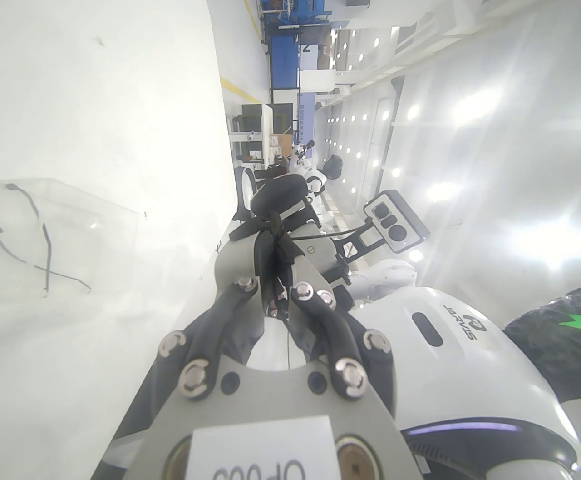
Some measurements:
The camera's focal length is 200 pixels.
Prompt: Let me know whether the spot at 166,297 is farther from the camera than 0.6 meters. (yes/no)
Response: No

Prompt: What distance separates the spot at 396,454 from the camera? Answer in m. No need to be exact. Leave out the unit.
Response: 0.05

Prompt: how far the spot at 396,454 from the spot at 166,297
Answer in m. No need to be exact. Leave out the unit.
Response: 0.39

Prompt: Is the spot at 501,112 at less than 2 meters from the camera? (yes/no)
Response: No

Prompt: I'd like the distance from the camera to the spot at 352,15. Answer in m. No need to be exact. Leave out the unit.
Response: 3.95

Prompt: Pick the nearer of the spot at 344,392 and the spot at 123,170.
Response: spot at 344,392

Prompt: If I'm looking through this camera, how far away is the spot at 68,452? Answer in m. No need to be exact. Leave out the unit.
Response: 0.20

